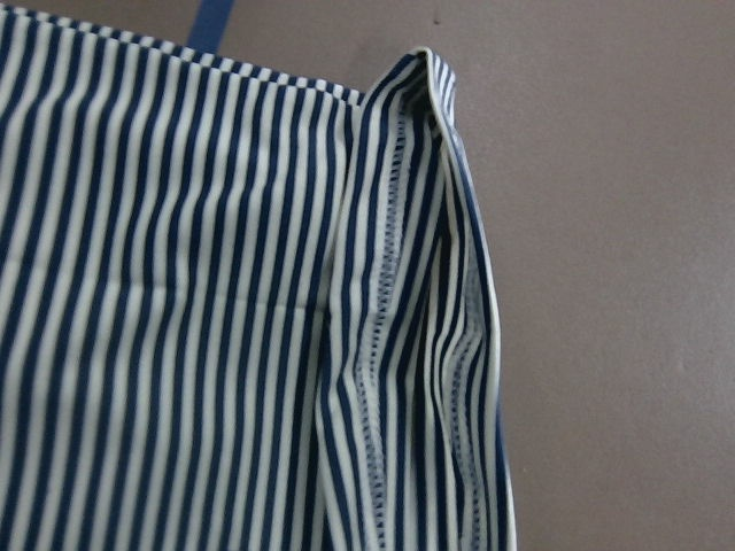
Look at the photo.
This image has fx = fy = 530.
What is the depth value of point <325, 150>? [cm] Roughly is fine. Digits only. -> 17
What is the depth value of point <552, 218>? [cm] Roughly is fine. Digits only. -> 20
What is the depth value of point <7, 29>? [cm] Roughly is fine. Digits only. -> 15
What is the depth value of point <148, 85>? [cm] Roughly is fine. Digits only. -> 16
What is the depth value of point <463, 312>? [cm] Roughly is fine. Digits only. -> 17
What is the depth value of point <314, 256>? [cm] Roughly is fine. Digits only. -> 17
